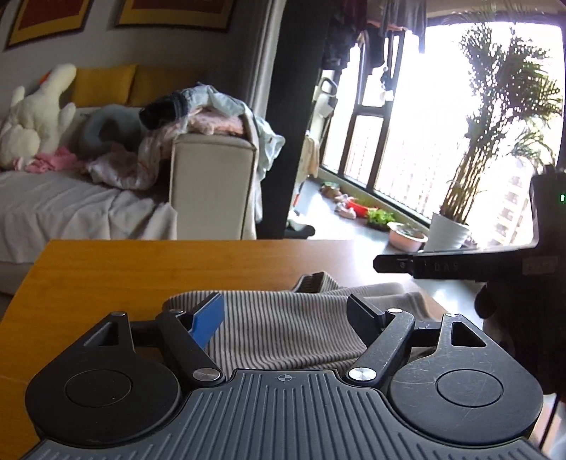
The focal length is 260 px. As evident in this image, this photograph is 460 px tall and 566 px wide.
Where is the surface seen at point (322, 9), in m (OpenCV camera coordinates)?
(0.204, -1.173, 1.001)

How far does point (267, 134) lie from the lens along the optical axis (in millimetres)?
952

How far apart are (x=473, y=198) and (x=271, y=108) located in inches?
57.04

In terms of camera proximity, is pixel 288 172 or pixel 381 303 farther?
pixel 288 172

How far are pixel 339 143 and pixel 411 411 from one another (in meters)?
3.92

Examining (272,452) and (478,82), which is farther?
(478,82)

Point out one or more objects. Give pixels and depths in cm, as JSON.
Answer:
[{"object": "potted palm", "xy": [449, 234], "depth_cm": 154.0}, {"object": "grey-and-white striped garment", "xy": [283, 336], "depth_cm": 22.0}, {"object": "wooden table", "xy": [142, 276], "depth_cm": 29.6}]

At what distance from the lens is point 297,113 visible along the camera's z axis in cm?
123.5

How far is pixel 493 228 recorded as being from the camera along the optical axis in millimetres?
1549

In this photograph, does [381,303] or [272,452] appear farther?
[381,303]

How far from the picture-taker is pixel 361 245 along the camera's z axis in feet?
1.72

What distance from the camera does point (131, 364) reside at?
59 mm

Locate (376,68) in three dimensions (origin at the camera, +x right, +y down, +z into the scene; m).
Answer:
(1.046, -1.849, 2.411)

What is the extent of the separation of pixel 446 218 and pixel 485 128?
28.65 inches

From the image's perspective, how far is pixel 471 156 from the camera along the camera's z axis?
4.743ft

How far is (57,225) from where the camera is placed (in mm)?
578

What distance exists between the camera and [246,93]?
1017mm

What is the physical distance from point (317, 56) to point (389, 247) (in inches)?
60.30
